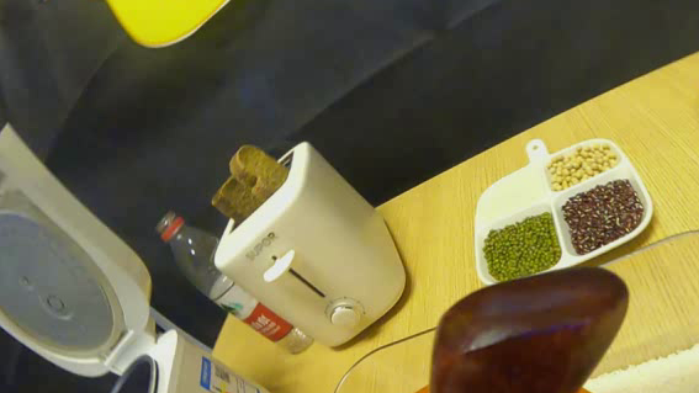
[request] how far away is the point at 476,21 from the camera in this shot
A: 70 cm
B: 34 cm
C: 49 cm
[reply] C
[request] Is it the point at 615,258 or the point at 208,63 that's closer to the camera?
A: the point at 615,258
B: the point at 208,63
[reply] A
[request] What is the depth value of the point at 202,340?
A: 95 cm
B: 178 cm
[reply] A
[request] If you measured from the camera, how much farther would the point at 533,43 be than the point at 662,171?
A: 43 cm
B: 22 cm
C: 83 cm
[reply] B
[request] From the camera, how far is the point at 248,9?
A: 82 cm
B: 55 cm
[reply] B
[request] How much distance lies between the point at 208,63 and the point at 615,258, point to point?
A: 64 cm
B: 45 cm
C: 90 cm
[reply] A
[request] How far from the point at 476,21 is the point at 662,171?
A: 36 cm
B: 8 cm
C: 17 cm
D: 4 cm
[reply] A
